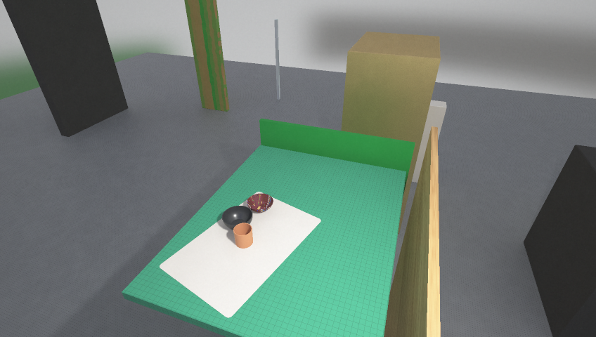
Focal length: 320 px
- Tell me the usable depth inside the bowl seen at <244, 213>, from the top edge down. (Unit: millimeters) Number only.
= 35
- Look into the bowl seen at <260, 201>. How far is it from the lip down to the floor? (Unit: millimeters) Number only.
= 31
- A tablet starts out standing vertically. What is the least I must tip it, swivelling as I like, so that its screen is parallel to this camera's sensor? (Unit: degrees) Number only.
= 33
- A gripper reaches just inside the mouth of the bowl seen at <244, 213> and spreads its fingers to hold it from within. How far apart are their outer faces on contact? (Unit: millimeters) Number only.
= 86
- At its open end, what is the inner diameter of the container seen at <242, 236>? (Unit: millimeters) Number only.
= 48
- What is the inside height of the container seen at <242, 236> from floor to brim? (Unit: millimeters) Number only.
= 42
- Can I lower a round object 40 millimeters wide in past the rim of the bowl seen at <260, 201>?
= Yes
